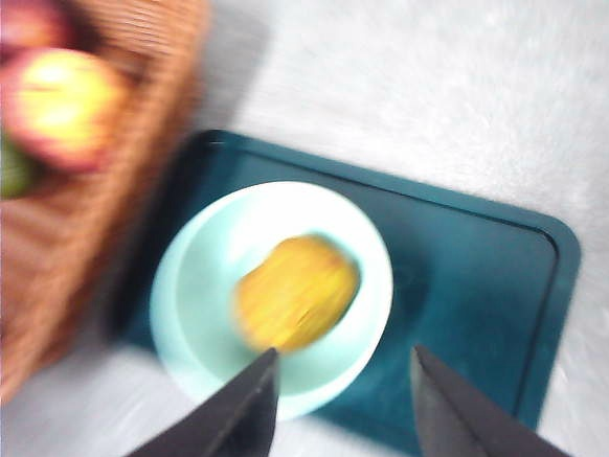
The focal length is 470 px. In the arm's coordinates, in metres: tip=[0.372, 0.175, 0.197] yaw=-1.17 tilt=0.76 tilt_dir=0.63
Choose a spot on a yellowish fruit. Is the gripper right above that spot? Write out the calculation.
Yellowish fruit: at (295, 292)
Going straight down, the gripper lands at: (401, 401)
Error right in the picture ~ -0.050 m
Error up in the picture ~ 0.052 m
Picture right, in the arm's axes = (cos(yaw), sin(yaw)) = (cos(-1.17), sin(-1.17)) = (0.390, -0.921)
Picture up, in the arm's axes = (-sin(yaw), cos(yaw)) = (0.921, 0.390)
Move = error right * picture right + error up * picture up = -0.050 * (0.390, -0.921) + 0.052 * (0.921, 0.390) = (0.028, 0.066) m
Goal = tip + move = (0.372, 0.175) + (0.028, 0.066) = (0.400, 0.241) m
Distance to move = sqrt(0.028**2 + 0.066**2) = 0.072 m
Lined up (within 0.02 m)? 0.072 >= 0.02, so no
